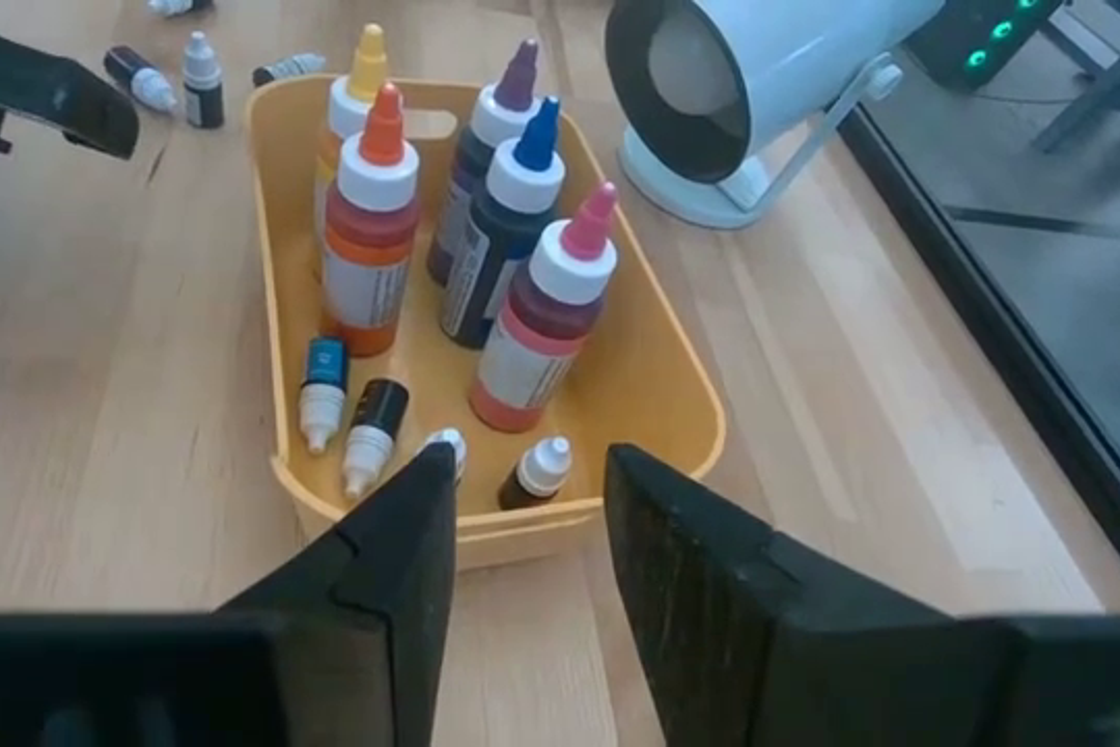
Between the small food coloring bottle at (561, 283) and the orange tray, the object deeper in the scene is the orange tray.
A gripper closing on the small food coloring bottle at (561, 283) needs an opening of about 33mm.
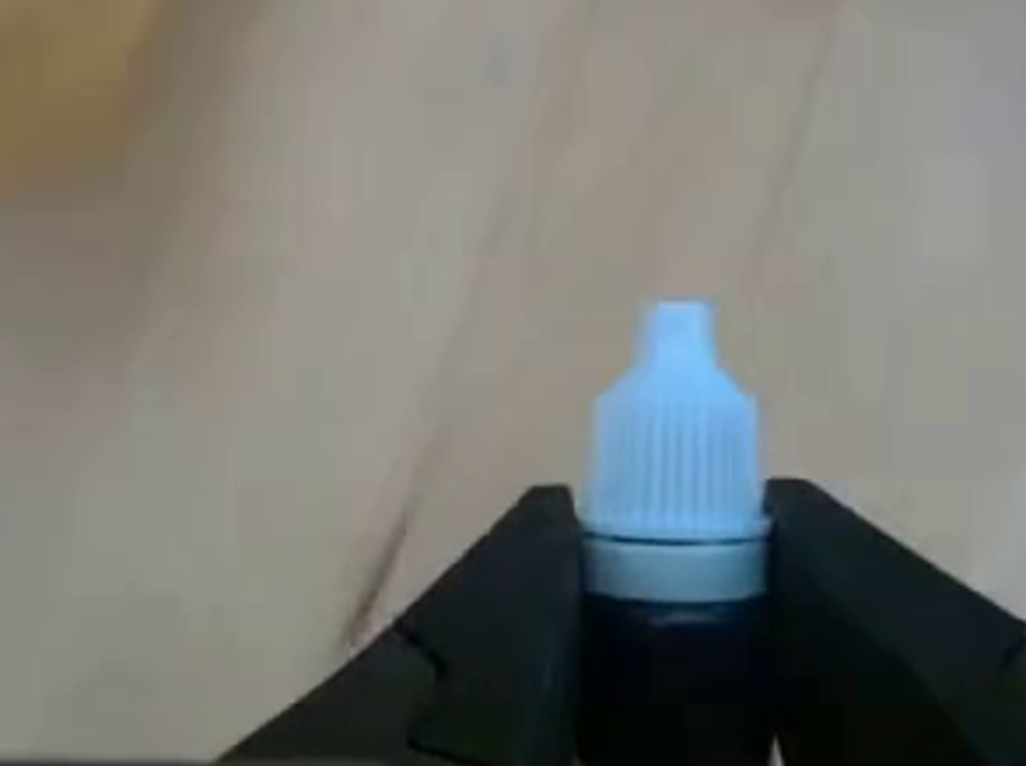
A gripper closing on the white cap at (677, 484) needs an opening of about 14mm.
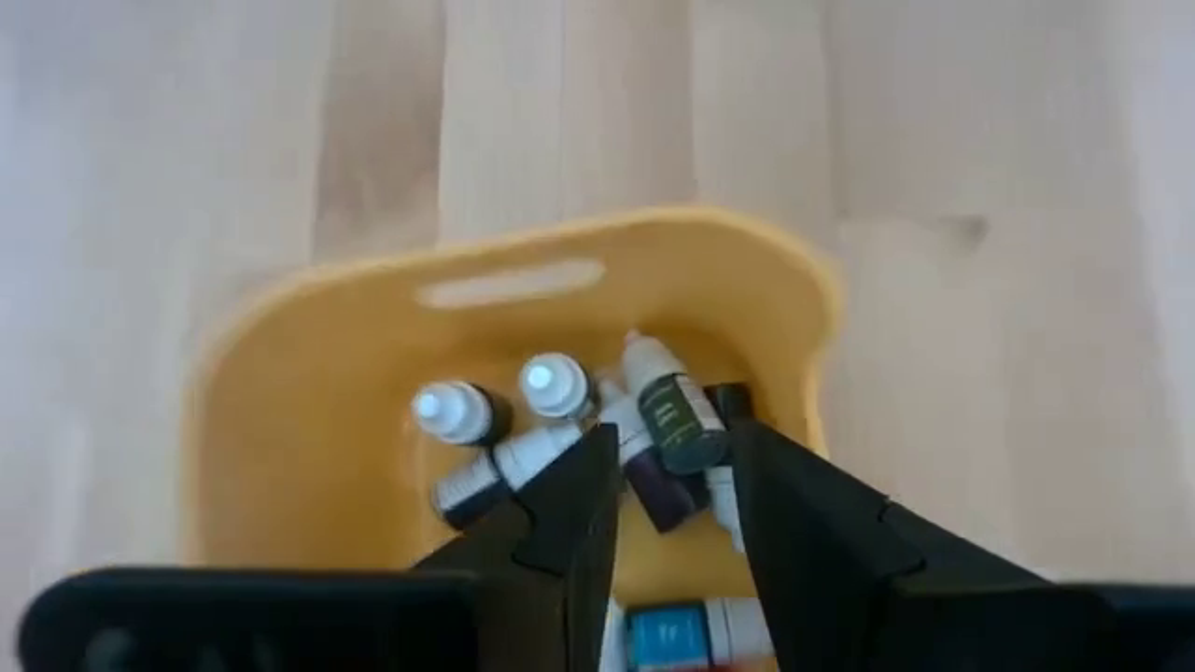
A gripper closing on the small dark food coloring bottle at (686, 428) needs an opening of about 17mm.
